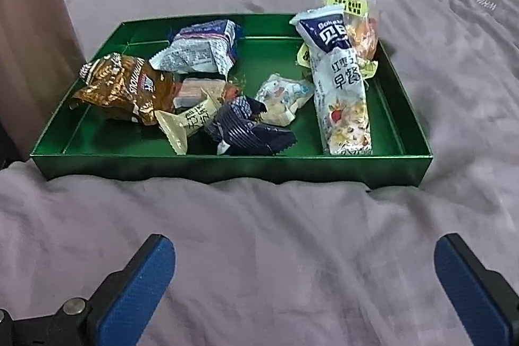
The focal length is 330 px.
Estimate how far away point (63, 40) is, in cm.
22.6
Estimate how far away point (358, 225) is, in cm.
18.9
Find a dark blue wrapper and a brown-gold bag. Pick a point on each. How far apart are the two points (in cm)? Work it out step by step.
Dark blue wrapper: at (247, 128), depth: about 20.3 cm
Brown-gold bag: at (123, 88), depth: about 24.2 cm
Offset across the image: about 12.1 cm
Depth offset = 24.2 - 20.3 = 3.9 cm
Total distance = sqrt(offset across the image^2 + depth offset^2) = sqrt(12.1^2 + 3.9^2) = 12.7 cm
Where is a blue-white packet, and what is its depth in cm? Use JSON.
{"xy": [203, 47], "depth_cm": 28.4}
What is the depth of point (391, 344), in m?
0.137
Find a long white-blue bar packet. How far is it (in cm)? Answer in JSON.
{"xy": [341, 85], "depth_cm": 24.2}
